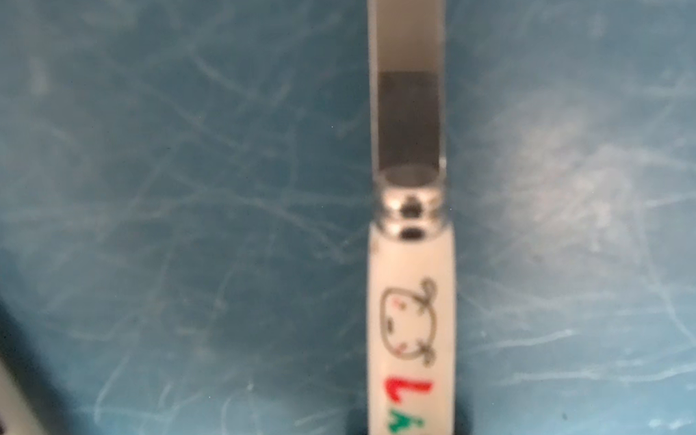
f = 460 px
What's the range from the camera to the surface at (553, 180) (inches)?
About 2.3 in.
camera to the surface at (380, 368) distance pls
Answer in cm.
About 6.7 cm.
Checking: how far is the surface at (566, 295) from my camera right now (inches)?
About 2.7 in.
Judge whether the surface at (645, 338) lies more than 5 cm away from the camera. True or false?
True.
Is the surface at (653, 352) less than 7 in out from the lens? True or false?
True.
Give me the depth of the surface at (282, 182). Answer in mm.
About 63 mm.
